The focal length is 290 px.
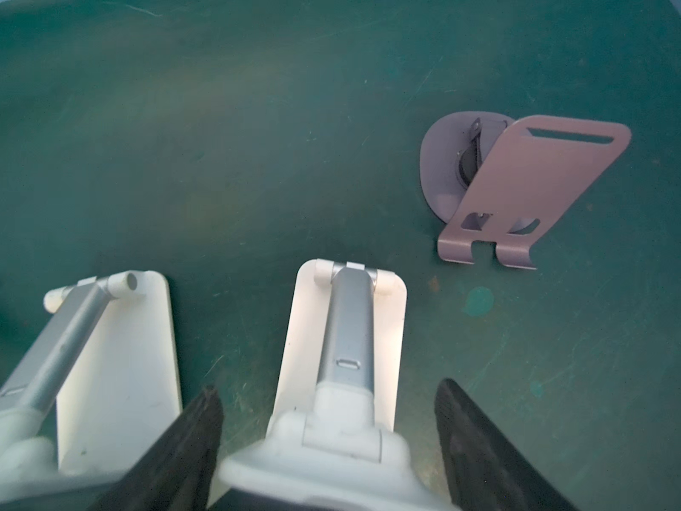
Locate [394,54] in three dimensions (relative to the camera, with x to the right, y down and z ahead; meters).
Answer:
(0.039, -0.140, 0.213)

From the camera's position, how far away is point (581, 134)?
0.443 ft

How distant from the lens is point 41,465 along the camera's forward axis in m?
0.08

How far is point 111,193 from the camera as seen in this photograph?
7.08 inches

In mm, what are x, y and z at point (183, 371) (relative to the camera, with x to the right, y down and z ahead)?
(-94, 64, 165)

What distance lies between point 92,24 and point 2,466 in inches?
10.70

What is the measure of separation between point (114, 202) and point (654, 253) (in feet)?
1.16

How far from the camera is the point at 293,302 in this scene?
172mm

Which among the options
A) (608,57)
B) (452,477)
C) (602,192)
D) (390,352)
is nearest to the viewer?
(452,477)

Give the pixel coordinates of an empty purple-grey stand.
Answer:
[522,187]

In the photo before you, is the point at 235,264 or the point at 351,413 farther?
the point at 235,264

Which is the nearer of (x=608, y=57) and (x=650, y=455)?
(x=650, y=455)

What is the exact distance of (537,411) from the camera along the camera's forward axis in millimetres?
176

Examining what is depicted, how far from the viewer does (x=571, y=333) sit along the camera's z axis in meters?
0.19

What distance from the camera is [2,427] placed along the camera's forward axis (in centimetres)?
9.0

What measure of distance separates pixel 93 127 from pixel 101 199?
5.2 centimetres

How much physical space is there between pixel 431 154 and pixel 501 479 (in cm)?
17.5

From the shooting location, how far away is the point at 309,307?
0.17 metres
